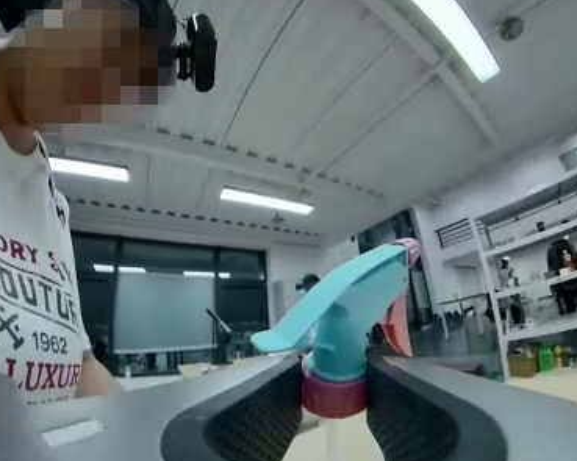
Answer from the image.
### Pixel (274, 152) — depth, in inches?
99.2

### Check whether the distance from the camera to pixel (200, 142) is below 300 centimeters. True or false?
True

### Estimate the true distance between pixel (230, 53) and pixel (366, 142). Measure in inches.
62.4

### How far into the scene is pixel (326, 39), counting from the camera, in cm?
140.3

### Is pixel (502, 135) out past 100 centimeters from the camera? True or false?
True

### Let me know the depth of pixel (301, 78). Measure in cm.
171.5

